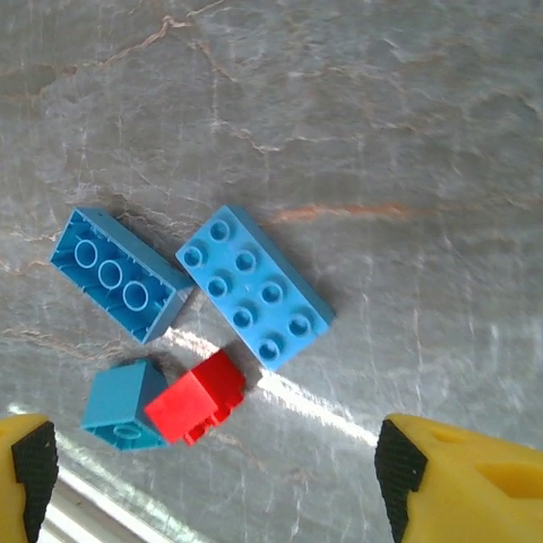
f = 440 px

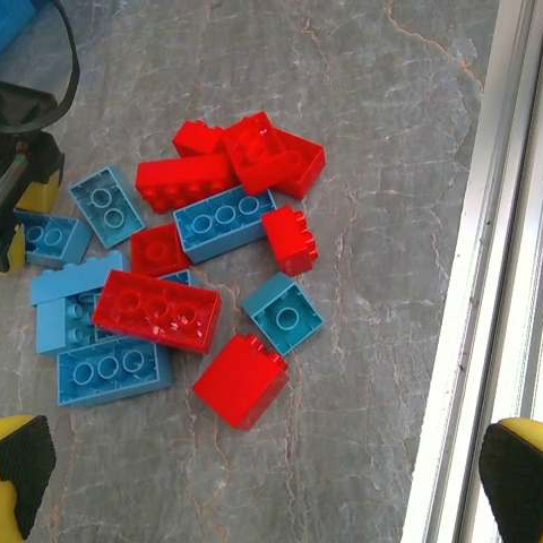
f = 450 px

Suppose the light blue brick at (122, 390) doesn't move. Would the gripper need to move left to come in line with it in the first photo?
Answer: Yes.
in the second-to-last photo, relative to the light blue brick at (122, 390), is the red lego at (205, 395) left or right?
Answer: Right.
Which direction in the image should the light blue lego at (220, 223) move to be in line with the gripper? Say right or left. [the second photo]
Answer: Right.
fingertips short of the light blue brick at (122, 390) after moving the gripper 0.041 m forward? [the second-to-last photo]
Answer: Yes.
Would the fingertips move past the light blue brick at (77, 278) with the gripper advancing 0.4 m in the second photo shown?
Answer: Yes.
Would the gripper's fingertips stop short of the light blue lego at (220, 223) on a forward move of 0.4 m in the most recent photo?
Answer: No.
